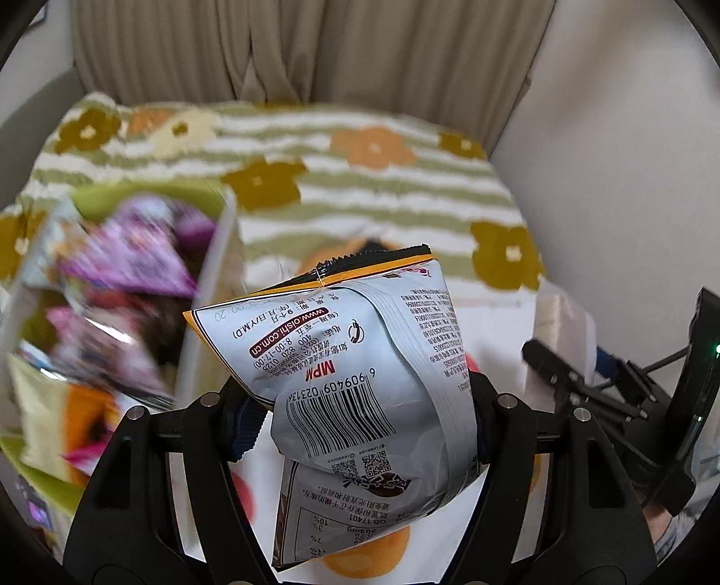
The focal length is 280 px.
1. The box seen at (212, 288) vs the silver chip bag seen at (356, 374): is the first one farther from the camera?
1. Yes
2. No
1. Yes
2. Compute the norm of the vector from the point at (334, 104) to the box seen at (212, 288).
1. 1147 millimetres
2. 733 millimetres
1. 1147 millimetres
3. distance from camera to the point at (375, 236)?
1. 348 millimetres
2. 641 millimetres
2. 641 millimetres
4. I need to know: is the curtain seen at (315, 50) over 2000 millimetres from the camera?
1. No
2. Yes
1. No
5. Need the closer of the point at (334, 104) and the point at (157, 458) to the camera.
1. the point at (334, 104)
2. the point at (157, 458)
2. the point at (157, 458)
6. Would you say the point at (163, 210) or the point at (455, 105) is farther from the camera?
1. the point at (163, 210)
2. the point at (455, 105)
2. the point at (455, 105)
7. Quick one: depth of the point at (215, 253)?
1. 189 millimetres
2. 302 millimetres
1. 189 millimetres
8. How far off is the curtain seen at (315, 50) from the silver chip bag seen at (356, 374)?
1. 358 millimetres
2. 657 millimetres
3. 1207 millimetres
3. 1207 millimetres
